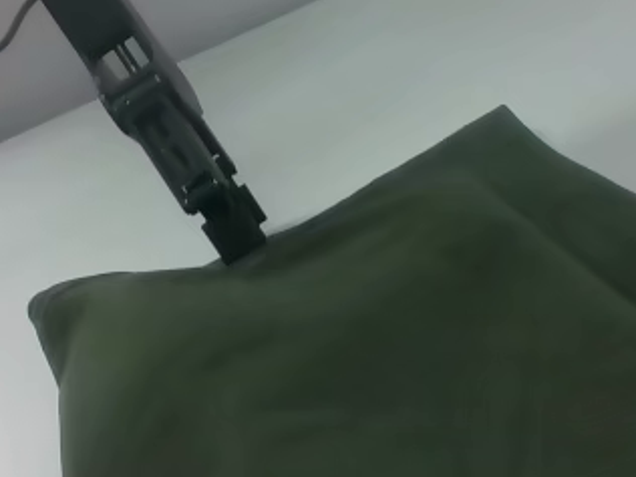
What distance separates the shirt at 475,441 from the camera (millimeters)? A rough figure will do. Digits only. 364
Estimate depth: the point at 560,463. In millimeters, please. A rough figure will do. Digits only. 345
I want to know how far the point at 180,264 is from the camera. In millimeters, please. A rough figure will do. Digits only. 543
I need the actual distance from the point at 482,399 to the shirt at 475,441, not the on-screen one. In millimeters, please. A rough figure will do. Digits only. 19
Need depth of the point at 484,41 from the camera. In millimeters, please. A rough figure will do. Digits only. 646
